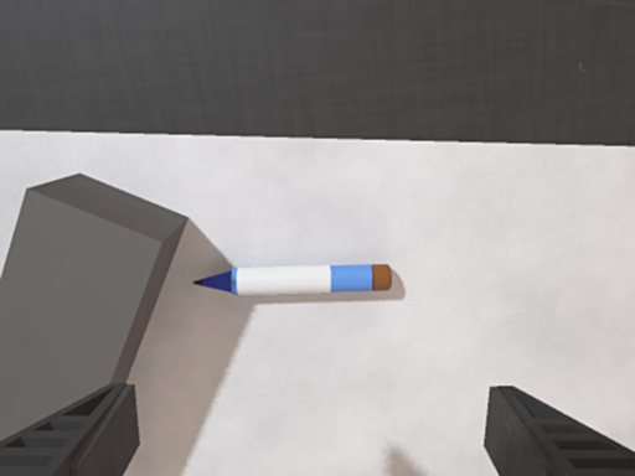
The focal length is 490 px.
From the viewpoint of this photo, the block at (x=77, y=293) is 17.3 centimeters away.
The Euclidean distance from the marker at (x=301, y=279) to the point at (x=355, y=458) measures 10.3 centimeters.
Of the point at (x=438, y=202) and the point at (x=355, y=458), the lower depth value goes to the point at (x=438, y=202).
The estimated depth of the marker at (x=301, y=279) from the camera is 20.4 centimeters.
